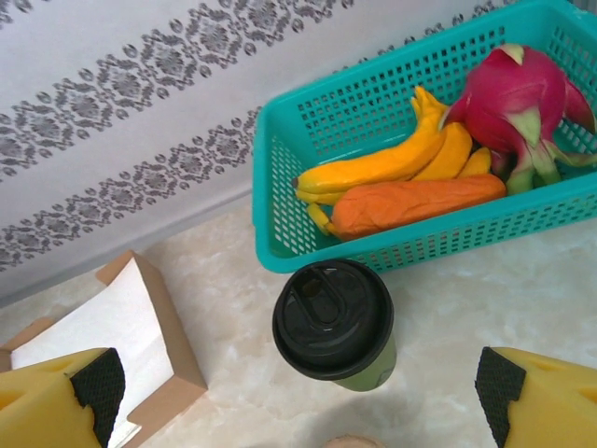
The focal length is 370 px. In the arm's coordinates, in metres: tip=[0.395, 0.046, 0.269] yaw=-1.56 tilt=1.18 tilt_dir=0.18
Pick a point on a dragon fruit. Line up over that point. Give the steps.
Dragon fruit: pixel (518, 98)
Spot straight below the gripper: below the picture
Offset right in the picture ≈ 0.155 m
Offset up in the picture ≈ 0.271 m
Picture right, in the arm's axes = (cos(yaw), sin(yaw)) = (cos(-1.56), sin(-1.56)) = (0.011, -1.000)
Picture up, in the arm's axes = (-sin(yaw), cos(yaw)) = (1.000, 0.011)
Move = offset right × picture right + offset up × picture up = 0.155 × (0.011, -1.000) + 0.271 × (1.000, 0.011) = (0.273, -0.152) m
Goal = tip + move = (0.395, 0.046) + (0.273, -0.152) = (0.668, -0.106) m
Distance to move = √(0.273² + (-0.152)²) = 0.312 m
Lined up already (within 0.02 m)? 0.312 ≥ 0.02, so no
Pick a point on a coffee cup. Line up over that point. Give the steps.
Coffee cup: pixel (333, 319)
Spot straight below the gripper: below the picture
Offset right in the picture ≈ -0.031 m
Offset up in the picture ≈ 0.079 m
Picture right, in the arm's axes = (cos(yaw), sin(yaw)) = (cos(-1.56), sin(-1.56)) = (0.011, -1.000)
Picture up, in the arm's axes = (-sin(yaw), cos(yaw)) = (1.000, 0.011)
Move = offset right × picture right + offset up × picture up = -0.031 × (0.011, -1.000) + 0.079 × (1.000, 0.011) = (0.079, 0.032) m
Goal = tip + move = (0.395, 0.046) + (0.079, 0.032) = (0.474, 0.078) m
Distance to move = √(0.079² + 0.032²) = 0.085 m
Lined up already (within 0.02 m)? 0.085 ≥ 0.02, so no
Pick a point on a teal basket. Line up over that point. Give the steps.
Teal basket: pixel (280, 187)
Spot straight below the gripper: below the picture
Offset right in the picture ≈ -0.089 m
Offset up in the picture ≈ 0.262 m
Picture right, in the arm's axes = (cos(yaw), sin(yaw)) = (cos(-1.56), sin(-1.56)) = (0.011, -1.000)
Picture up, in the arm's axes = (-sin(yaw), cos(yaw)) = (1.000, 0.011)
Move = offset right × picture right + offset up × picture up = -0.089 × (0.011, -1.000) + 0.262 × (1.000, 0.011) = (0.261, 0.092) m
Goal = tip + move = (0.395, 0.046) + (0.261, 0.092) = (0.656, 0.138) m
Distance to move = √(0.261² + 0.092²) = 0.277 m
Lined up already (within 0.02 m)? 0.277 ≥ 0.02, so no
